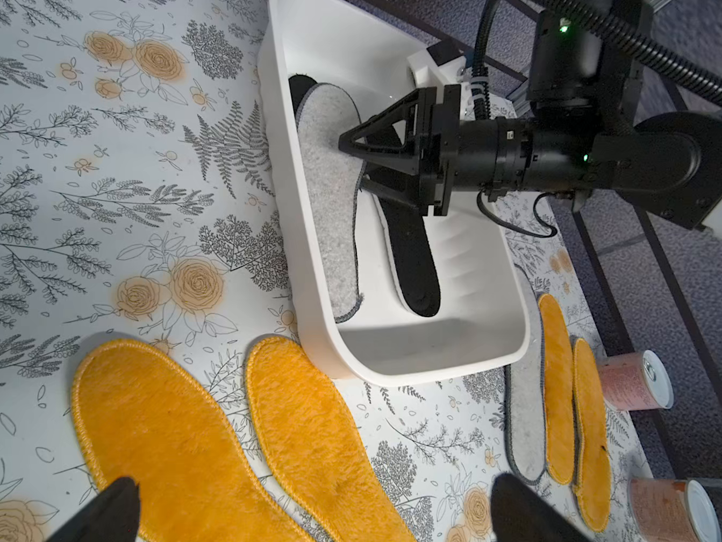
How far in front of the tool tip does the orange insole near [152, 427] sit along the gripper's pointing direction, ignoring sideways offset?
10.1 cm

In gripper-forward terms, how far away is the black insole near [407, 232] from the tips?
31.4 cm

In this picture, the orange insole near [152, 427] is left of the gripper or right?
Left

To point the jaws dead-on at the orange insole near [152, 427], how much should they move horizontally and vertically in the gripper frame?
Left 9.7 cm / down 8.7 cm

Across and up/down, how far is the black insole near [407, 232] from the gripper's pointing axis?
Right 10.6 cm / down 4.2 cm

